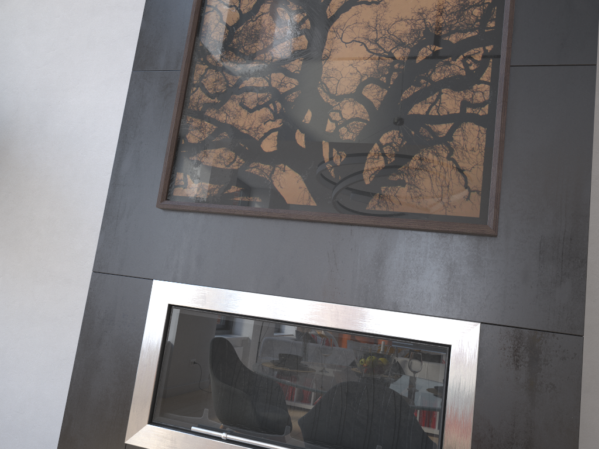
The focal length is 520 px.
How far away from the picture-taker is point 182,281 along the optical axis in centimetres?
166

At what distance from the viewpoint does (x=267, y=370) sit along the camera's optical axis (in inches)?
60.4

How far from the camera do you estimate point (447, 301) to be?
1.41 m

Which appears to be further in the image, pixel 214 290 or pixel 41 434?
pixel 41 434

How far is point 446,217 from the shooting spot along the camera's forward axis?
4.73ft

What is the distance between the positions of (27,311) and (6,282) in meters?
0.18

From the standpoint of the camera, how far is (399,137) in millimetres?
1524

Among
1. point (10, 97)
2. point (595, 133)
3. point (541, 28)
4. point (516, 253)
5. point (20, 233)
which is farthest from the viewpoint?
point (10, 97)

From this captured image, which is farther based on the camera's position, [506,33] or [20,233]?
[20,233]

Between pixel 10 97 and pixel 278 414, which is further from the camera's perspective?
pixel 10 97

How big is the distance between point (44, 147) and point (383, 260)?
1.70 m

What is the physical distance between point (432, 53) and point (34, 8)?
2.03m

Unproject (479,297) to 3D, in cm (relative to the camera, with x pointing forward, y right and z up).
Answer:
(139, 48, -20)

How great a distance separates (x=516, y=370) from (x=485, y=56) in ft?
2.87

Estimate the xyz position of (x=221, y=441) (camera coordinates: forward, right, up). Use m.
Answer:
(1.52, -0.23, -0.64)

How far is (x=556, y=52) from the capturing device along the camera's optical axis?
146 centimetres

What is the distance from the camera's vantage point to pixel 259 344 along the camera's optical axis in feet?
5.11

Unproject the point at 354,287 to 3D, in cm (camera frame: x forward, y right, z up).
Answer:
(150, 16, -18)

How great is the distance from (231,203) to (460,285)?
0.73 meters

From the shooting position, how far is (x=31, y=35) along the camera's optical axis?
2.50 m

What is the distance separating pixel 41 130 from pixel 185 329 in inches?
52.8

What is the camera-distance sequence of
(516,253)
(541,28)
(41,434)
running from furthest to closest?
(41,434) → (541,28) → (516,253)

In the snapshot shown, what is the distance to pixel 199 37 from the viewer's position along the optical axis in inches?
70.9
